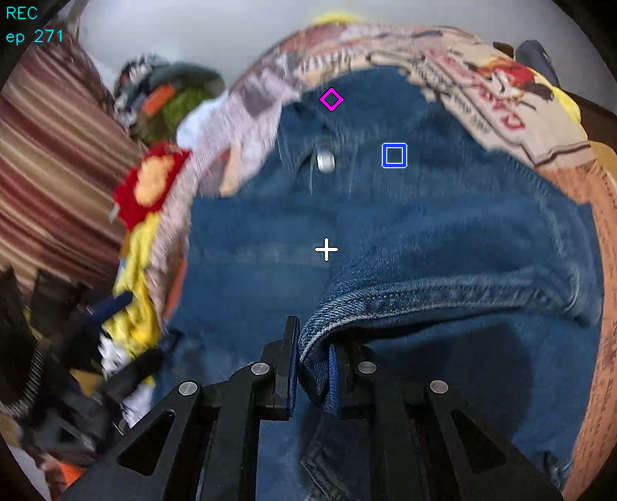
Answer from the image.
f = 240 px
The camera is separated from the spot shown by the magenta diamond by 20.2 cm.
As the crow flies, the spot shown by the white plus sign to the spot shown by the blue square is 10.7 cm.
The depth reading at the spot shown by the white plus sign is 19.8 cm.
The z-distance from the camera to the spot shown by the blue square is 19.1 cm.
